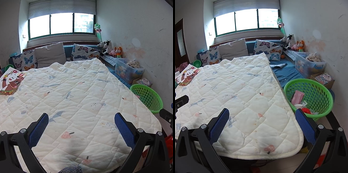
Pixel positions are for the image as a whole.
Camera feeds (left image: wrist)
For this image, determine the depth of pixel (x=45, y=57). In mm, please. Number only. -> 1380
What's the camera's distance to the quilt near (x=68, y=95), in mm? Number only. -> 328
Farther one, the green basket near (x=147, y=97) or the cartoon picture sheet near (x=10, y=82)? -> green basket
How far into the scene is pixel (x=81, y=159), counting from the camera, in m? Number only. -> 0.137
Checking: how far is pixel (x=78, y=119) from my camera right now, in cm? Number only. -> 24.1
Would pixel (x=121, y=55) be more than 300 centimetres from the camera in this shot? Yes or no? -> No
